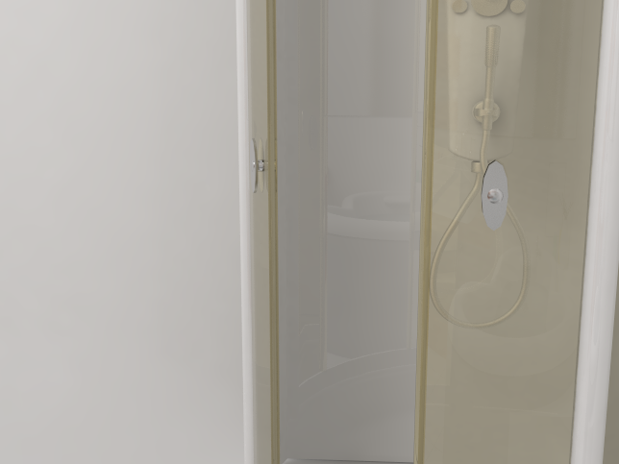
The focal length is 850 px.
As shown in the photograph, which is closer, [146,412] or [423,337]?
[423,337]

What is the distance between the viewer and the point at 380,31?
2.15 m

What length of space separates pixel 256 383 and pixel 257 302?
0.20 meters

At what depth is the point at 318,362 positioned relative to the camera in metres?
2.33

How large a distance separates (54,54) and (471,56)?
1342 mm

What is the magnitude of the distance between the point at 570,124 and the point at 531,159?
0.08 meters

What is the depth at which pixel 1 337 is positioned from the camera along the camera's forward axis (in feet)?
8.01

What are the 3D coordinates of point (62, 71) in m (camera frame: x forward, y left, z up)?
(2.28, 0.64, 0.42)

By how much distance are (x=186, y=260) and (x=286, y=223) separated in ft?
0.98

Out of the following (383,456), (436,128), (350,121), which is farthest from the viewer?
(383,456)

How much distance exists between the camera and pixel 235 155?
227 cm

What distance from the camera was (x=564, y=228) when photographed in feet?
4.33

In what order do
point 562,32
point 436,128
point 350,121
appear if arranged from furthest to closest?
point 350,121 → point 436,128 → point 562,32

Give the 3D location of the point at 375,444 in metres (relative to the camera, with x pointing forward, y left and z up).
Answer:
(2.35, -0.18, -0.59)

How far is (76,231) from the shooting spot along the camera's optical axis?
236cm

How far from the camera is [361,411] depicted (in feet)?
7.67

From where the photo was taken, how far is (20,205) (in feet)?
7.75

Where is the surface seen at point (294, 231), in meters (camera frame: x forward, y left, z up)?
(2.27, 0.04, 0.00)

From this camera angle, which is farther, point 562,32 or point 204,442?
point 204,442

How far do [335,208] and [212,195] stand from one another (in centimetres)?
33

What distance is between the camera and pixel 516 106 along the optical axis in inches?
51.2

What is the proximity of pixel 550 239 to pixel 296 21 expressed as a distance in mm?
1083
